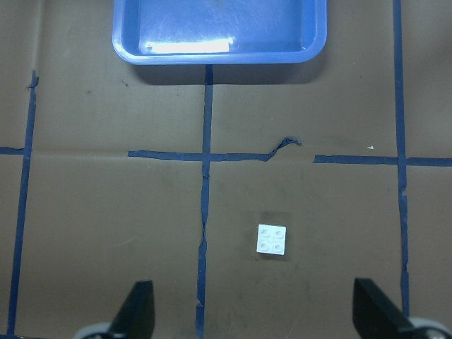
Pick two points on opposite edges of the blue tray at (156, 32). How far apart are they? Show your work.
Actual span ≈ 26.2 cm
Edges: (113, 32), (326, 32)
Span in the image = 326 - 113 = 213 px
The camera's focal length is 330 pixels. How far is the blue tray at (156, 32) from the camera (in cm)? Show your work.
Distance = focal length * actual span / span in the image = 330 * 26.2 / 213 = 40.6 cm
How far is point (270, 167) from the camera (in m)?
0.410
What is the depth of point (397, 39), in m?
0.415
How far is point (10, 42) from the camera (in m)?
0.457
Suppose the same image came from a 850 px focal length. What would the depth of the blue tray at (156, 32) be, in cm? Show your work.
Distance = focal length * actual span / span in the image = 850 * 26.2 / 213 = 104.6 cm
